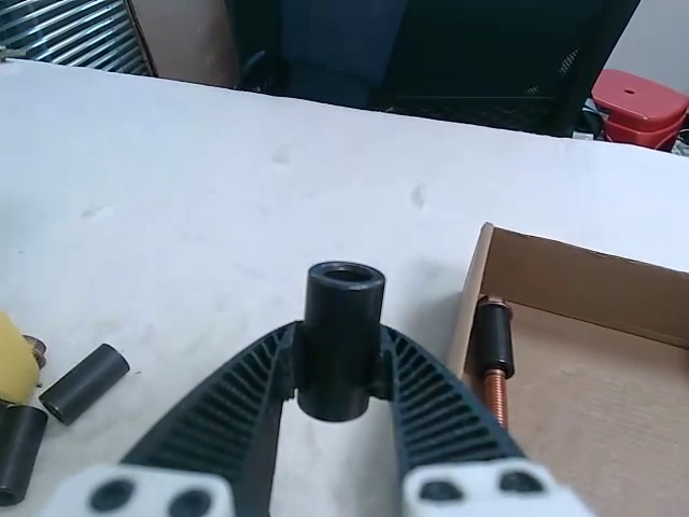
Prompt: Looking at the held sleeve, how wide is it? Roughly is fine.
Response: about 22 mm

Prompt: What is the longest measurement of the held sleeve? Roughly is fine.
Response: about 42 mm

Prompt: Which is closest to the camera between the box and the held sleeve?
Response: the held sleeve

